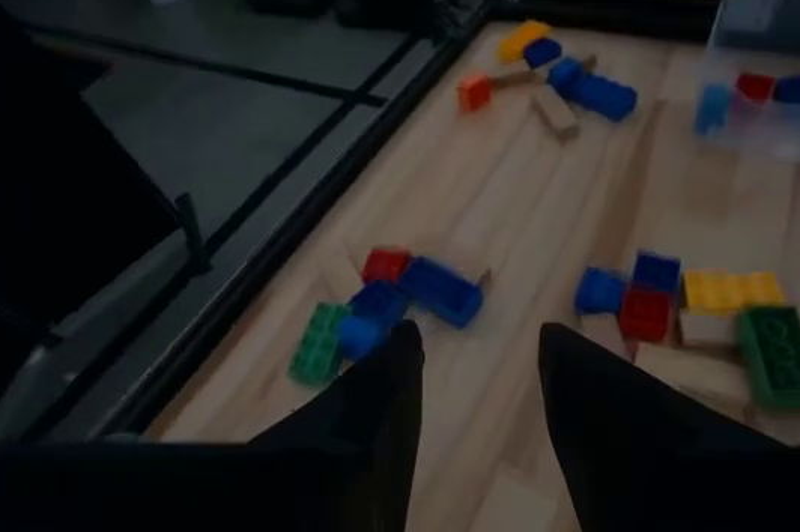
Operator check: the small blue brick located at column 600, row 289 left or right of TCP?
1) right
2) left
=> 1) right
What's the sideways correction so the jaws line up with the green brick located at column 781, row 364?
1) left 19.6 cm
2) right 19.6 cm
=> 2) right 19.6 cm
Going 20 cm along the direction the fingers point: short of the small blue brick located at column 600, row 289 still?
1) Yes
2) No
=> 1) Yes
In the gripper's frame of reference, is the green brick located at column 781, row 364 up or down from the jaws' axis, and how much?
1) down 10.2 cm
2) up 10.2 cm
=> 1) down 10.2 cm
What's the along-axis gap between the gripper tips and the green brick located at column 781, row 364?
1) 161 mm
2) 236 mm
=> 1) 161 mm
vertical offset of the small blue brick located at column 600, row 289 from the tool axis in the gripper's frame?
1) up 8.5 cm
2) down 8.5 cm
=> 2) down 8.5 cm
